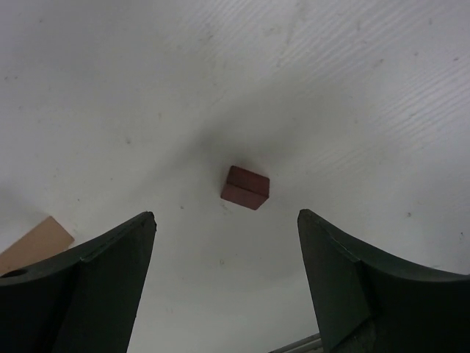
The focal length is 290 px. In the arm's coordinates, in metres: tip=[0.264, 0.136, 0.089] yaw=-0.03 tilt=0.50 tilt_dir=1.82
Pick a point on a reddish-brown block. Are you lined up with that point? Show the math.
Reddish-brown block: at (245, 187)
Where the gripper would land: (239, 179)
Gap right in the picture ~ 0.004 m
Gap up in the picture ~ -0.004 m
Picture right, in the arm's axes = (cos(yaw), sin(yaw)) = (cos(-0.03), sin(-0.03)) = (1.000, -0.030)
Picture up, in the arm's axes = (-sin(yaw), cos(yaw)) = (0.030, 1.000)
Move = gap right * picture right + gap up * picture up = 0.004 * (1.000, -0.030) + (-0.004) * (0.030, 1.000) = (0.004, -0.004) m
Goal = tip + move = (0.264, 0.136) + (0.004, -0.004) = (0.268, 0.132) m
Distance to move = sqrt(0.004**2 + (-0.004)**2) = 0.006 m
Lined up (within 0.02 m)? 0.006 < 0.02, so yes
